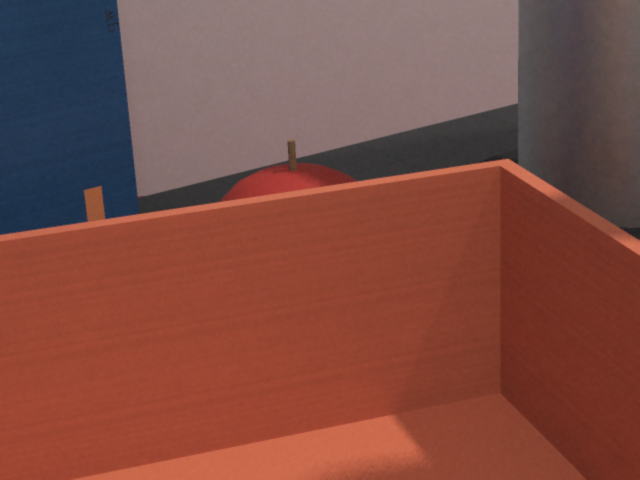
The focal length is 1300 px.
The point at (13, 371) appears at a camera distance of 343 millimetres.
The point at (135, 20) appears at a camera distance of 3134 millimetres.
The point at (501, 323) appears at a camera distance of 384 millimetres.
